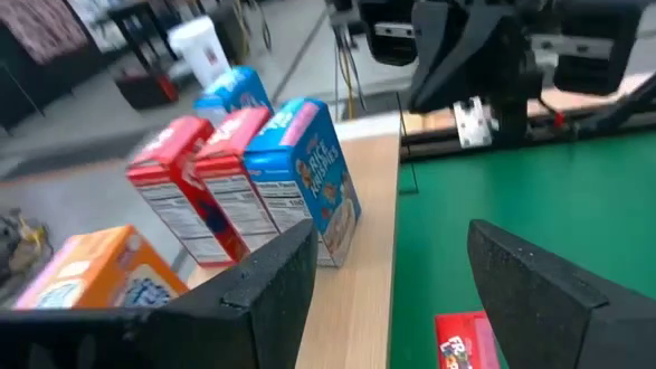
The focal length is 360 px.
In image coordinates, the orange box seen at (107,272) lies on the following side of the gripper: left.
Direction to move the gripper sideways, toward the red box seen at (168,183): left.
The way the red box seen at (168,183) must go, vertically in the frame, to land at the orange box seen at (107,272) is down.
